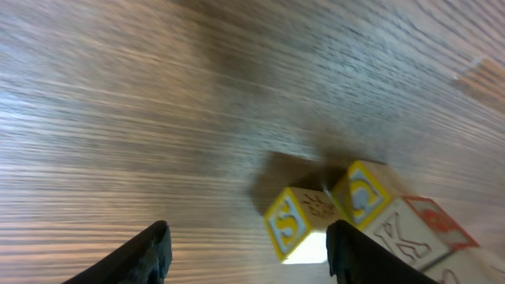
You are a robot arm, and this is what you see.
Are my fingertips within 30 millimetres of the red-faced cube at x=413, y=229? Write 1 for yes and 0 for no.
0
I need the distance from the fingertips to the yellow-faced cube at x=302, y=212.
roughly 39 millimetres
